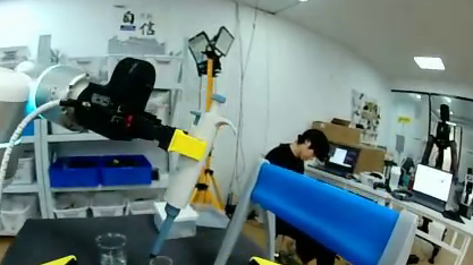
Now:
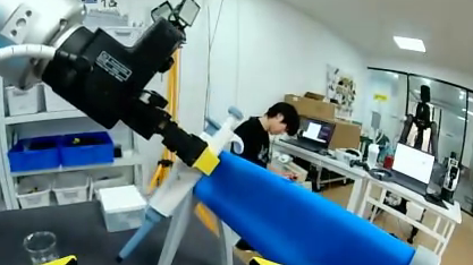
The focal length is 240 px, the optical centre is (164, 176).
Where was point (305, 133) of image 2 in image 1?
[332, 158]
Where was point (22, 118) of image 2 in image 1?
[64, 137]
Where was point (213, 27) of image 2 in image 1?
[245, 56]
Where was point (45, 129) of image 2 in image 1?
[84, 149]
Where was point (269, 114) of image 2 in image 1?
[299, 141]
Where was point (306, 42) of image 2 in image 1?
[332, 68]
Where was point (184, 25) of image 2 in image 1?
[219, 55]
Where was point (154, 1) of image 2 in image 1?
[191, 31]
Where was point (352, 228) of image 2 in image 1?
[361, 204]
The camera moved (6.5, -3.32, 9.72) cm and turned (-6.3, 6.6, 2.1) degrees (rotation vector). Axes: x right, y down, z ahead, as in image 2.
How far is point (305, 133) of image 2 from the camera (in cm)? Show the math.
In image 1: (332, 158)
Lens distortion: too large to triangulate
Estimated depth ≈ 186.2 cm
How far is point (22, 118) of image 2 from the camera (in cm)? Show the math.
In image 1: (64, 137)
Lens distortion: too large to triangulate
Estimated depth ≈ 152.8 cm
